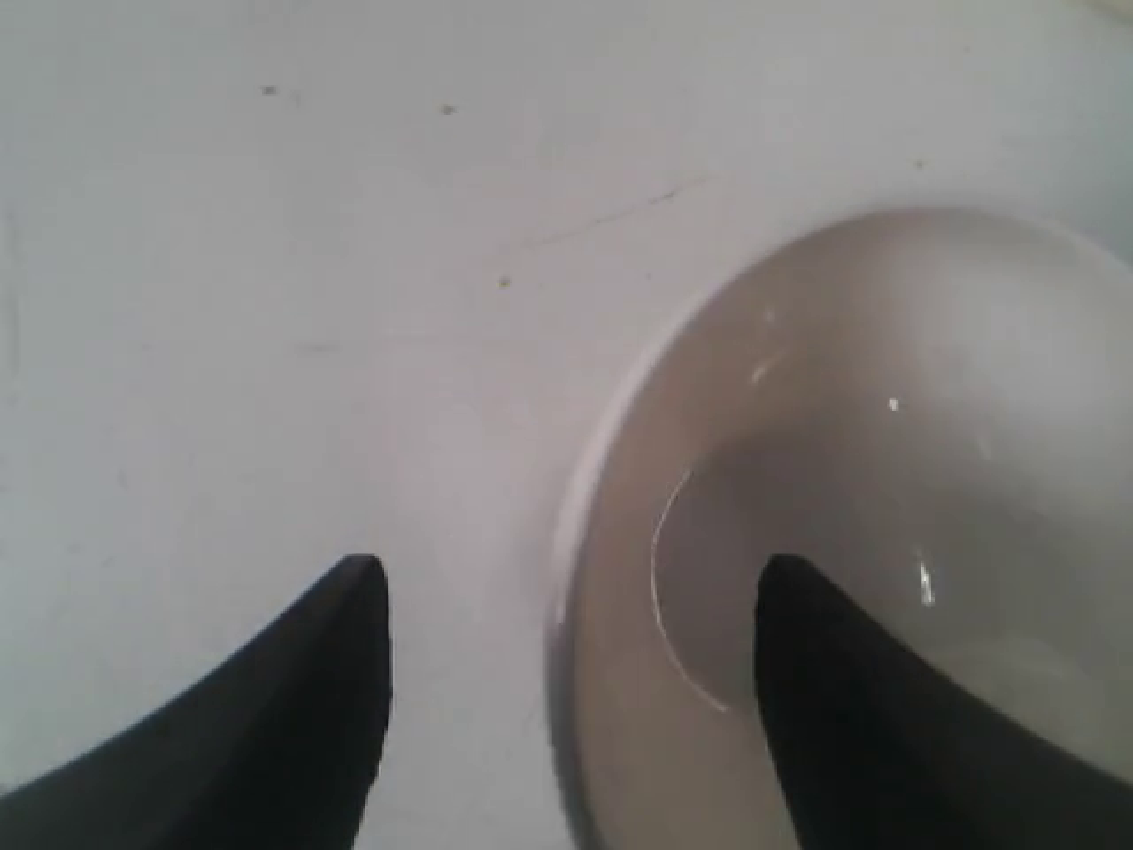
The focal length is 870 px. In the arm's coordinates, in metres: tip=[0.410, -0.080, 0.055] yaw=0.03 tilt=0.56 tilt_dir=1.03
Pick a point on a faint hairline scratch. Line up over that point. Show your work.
Faint hairline scratch: pixel (678, 190)
Going straight down, the gripper lands at: (513, 589)
Offset right in the image ≈ 0.031 m
Offset up in the image ≈ 0.074 m
Image right, in the arm's axes = (cos(yaw), sin(yaw)) = (cos(0.03), sin(0.03)) = (1.000, 0.030)
Image up, in the arm's axes = (-sin(yaw), cos(yaw)) = (-0.030, 1.000)
Move = offset right * image right + offset up * image up = 0.031 * (1.000, 0.030) + 0.074 * (-0.030, 1.000) = (0.029, 0.075) m
Goal = tip + move = (0.410, -0.080) + (0.029, 0.075) = (0.439, -0.005) m
Distance to move = sqrt(0.029^2 + 0.075^2) = 0.080 m
Lined up already (within 0.02 m)? 0.080 >= 0.02, so no
